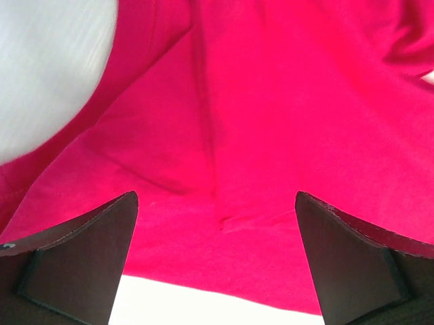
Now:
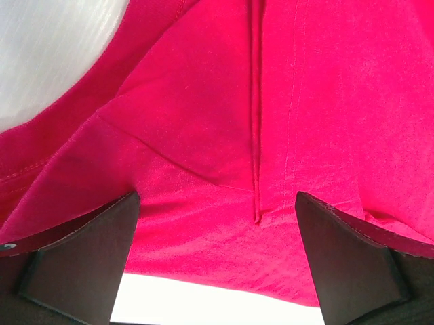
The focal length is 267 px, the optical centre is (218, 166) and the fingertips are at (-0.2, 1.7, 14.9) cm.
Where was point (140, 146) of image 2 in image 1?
[115, 166]
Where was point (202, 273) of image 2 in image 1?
[177, 274]
